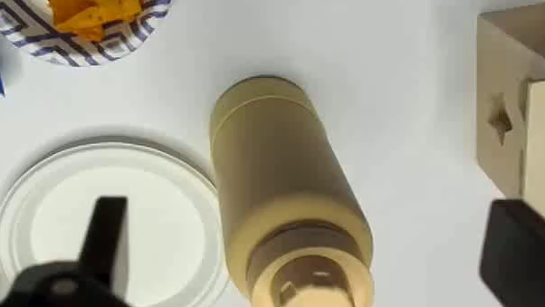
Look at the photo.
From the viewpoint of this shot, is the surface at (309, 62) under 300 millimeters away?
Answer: No.
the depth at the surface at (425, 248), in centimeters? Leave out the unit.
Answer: 67.1
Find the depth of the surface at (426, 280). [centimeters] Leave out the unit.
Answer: 68.9
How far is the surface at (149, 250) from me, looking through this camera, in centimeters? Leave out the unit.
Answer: 62.4
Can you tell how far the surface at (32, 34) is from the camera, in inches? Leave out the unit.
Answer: 19.1
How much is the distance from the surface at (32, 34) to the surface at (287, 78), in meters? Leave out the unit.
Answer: 0.213
